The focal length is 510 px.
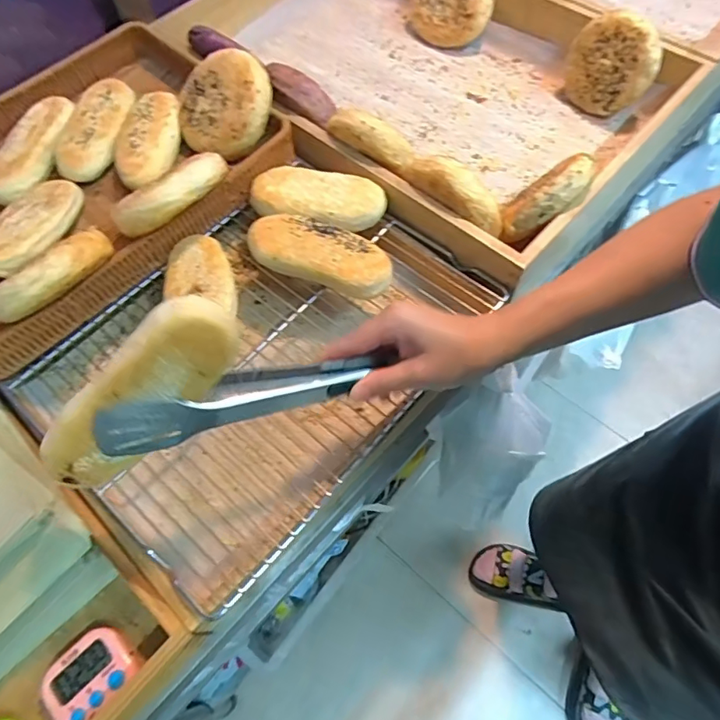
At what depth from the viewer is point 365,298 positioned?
1.643ft

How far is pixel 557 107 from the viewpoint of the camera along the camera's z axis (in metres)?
0.674

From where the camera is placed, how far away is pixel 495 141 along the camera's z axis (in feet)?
2.172

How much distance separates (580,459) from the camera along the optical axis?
127.7 centimetres

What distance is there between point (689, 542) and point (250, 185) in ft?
1.924

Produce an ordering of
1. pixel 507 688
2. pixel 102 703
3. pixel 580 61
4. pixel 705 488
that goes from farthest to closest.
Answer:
pixel 507 688
pixel 580 61
pixel 705 488
pixel 102 703

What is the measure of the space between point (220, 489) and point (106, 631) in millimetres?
139

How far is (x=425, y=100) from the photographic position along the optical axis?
0.716 meters

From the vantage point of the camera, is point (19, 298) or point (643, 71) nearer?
point (19, 298)

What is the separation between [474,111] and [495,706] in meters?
1.128

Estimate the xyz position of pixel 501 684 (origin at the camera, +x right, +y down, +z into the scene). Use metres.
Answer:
(0.298, 0.685, 1.080)

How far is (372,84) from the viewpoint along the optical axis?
736 mm

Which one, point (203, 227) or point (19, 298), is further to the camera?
point (203, 227)

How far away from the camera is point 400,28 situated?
797 millimetres

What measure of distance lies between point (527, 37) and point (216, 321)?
2.166 ft

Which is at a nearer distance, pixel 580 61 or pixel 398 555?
pixel 580 61

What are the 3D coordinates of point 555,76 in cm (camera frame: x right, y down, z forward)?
(26.3, -38.0, 68.6)

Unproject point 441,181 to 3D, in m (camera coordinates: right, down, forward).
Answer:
(0.081, -0.177, 0.506)

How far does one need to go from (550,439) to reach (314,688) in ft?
2.597

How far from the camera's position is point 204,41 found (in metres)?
0.643

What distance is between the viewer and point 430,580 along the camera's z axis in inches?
46.02

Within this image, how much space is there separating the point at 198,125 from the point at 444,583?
1.040 metres

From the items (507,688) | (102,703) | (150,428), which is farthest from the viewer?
(507,688)
